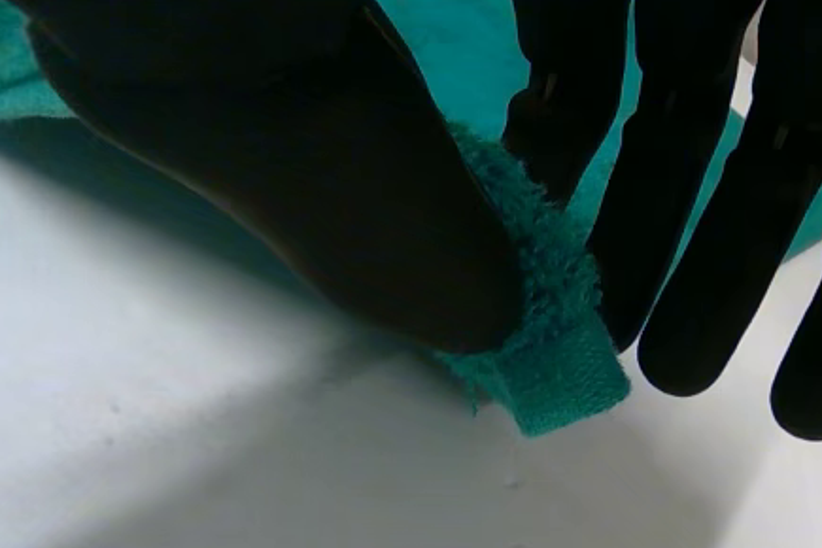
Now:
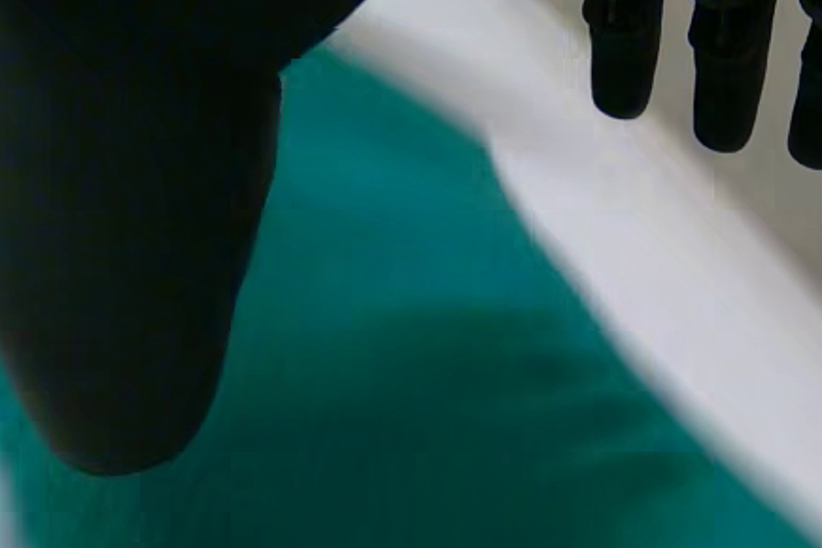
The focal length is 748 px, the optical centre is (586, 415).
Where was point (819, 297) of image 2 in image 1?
out of view
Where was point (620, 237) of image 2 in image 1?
out of view
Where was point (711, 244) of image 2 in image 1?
out of view
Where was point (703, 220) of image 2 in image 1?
out of view
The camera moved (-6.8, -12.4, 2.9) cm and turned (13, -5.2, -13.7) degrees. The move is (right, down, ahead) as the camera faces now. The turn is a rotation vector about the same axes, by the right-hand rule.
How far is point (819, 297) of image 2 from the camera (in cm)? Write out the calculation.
Match in image 1: out of view, so can't triangulate
Estimated depth ≈ 64.1 cm
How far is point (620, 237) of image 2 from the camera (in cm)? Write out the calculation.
Match in image 1: out of view, so can't triangulate
Estimated depth ≈ 42.2 cm
